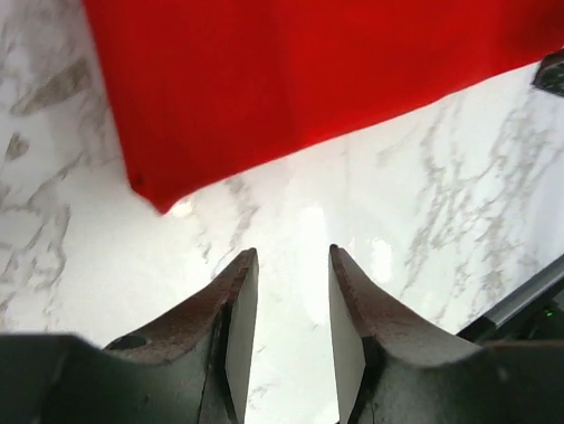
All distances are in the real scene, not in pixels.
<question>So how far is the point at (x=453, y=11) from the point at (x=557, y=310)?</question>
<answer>0.429 m.</answer>
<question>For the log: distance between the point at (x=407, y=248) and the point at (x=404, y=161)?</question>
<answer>0.069 m.</answer>
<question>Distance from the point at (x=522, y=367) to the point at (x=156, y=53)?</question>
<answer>0.124 m.</answer>
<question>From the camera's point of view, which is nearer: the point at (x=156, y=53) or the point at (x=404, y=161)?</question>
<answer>The point at (x=156, y=53).</answer>
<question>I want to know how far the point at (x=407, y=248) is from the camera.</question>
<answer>0.285 m.</answer>
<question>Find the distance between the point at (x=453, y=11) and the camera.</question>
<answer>0.186 m.</answer>
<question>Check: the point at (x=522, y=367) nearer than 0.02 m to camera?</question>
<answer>No.</answer>
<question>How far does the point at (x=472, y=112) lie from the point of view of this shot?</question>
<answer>0.256 m.</answer>
